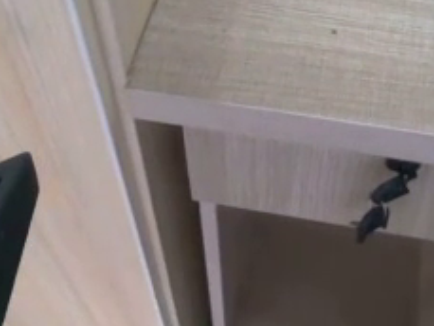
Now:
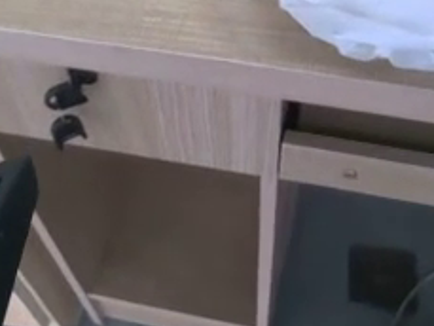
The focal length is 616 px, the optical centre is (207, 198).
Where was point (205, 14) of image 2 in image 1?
out of view
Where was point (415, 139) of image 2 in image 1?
out of view
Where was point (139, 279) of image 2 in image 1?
out of view
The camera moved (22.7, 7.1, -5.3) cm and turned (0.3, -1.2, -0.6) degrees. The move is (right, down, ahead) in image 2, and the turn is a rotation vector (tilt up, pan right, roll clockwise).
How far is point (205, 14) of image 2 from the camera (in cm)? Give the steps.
In image 1: out of view, so can't triangulate
Depth: about 40.6 cm
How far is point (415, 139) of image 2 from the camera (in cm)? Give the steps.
In image 1: out of view, so can't triangulate
Depth: about 45.4 cm
